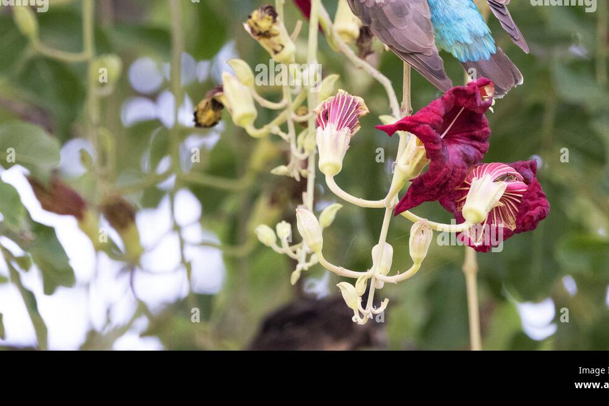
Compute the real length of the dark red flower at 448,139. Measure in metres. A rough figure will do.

0.12 metres

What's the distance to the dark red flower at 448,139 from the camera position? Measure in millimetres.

1045 millimetres

